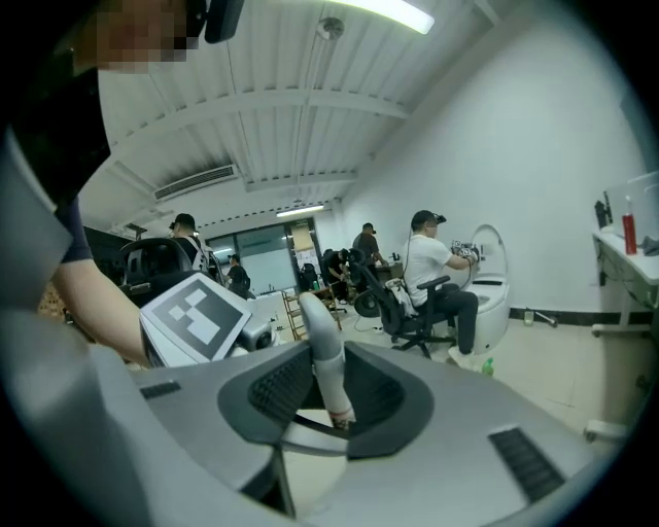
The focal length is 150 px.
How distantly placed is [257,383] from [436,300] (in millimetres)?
1280

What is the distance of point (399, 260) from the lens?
2557mm

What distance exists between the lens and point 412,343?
1.183m

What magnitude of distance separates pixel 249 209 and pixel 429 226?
13.573 ft

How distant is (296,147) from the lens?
2.158 meters

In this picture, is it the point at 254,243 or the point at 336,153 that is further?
the point at 254,243

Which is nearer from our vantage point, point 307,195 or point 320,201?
point 307,195

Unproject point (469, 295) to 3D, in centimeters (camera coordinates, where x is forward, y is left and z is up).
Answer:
(81.8, -94.4, -23.1)

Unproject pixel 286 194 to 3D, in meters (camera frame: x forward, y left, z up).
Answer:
(3.633, 1.025, 1.684)

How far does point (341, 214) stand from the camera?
457.6cm

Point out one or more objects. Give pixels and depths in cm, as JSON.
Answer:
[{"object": "pale round-tipped rod", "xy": [323, 365], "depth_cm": 9.6}]

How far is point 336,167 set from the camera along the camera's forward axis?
3015 millimetres

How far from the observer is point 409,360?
6.8 cm

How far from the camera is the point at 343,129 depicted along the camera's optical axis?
77.93 inches

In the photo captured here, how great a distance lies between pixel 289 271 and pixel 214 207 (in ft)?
8.685

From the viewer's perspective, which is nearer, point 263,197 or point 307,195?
point 263,197

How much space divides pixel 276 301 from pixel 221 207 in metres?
2.737

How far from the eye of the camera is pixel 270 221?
172.28 inches
